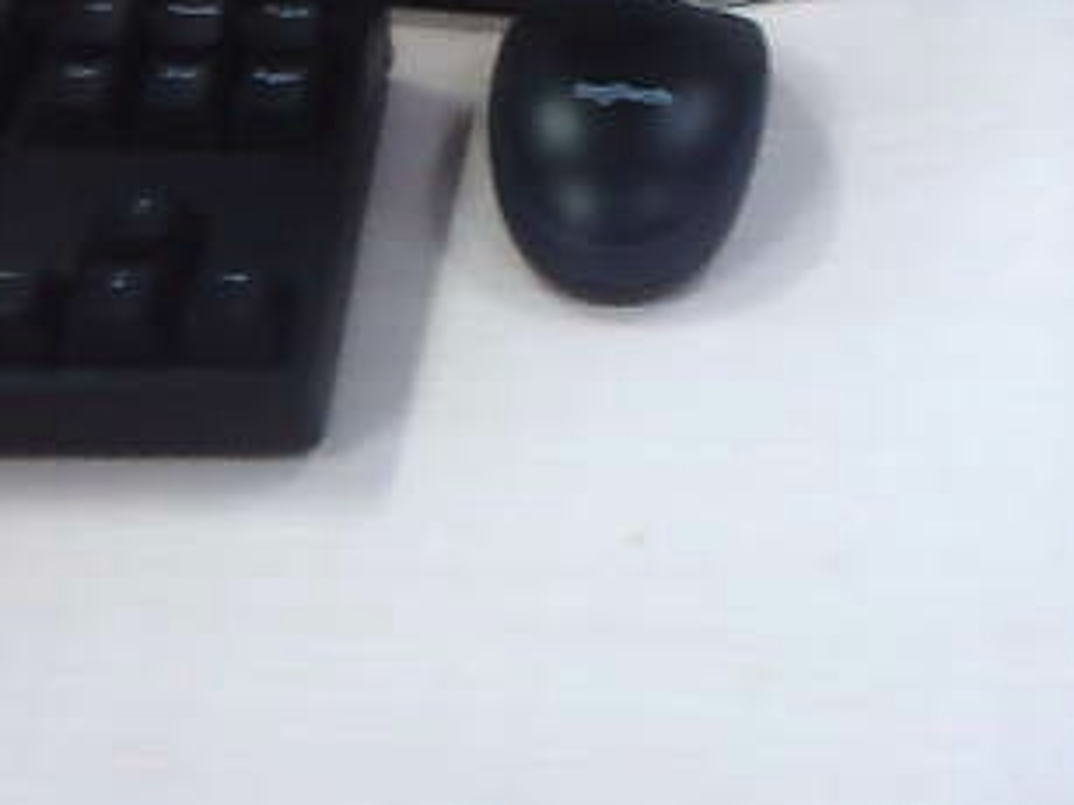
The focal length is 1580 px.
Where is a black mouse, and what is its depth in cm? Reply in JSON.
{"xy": [631, 131], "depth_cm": 32.7}
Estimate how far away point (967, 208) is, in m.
0.365
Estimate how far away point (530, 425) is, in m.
0.300
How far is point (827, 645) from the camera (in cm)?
26.3
